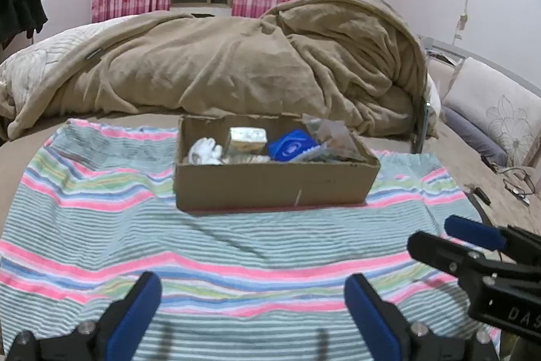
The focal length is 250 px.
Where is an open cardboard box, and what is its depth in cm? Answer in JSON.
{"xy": [277, 186], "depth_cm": 28.1}
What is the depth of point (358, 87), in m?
0.547
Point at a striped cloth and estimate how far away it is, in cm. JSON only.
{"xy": [211, 256], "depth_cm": 24.0}
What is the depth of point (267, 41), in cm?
55.3
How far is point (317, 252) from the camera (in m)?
0.260
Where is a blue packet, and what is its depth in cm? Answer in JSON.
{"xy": [292, 145], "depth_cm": 30.6}
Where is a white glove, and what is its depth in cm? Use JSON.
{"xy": [205, 152], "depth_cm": 30.2}
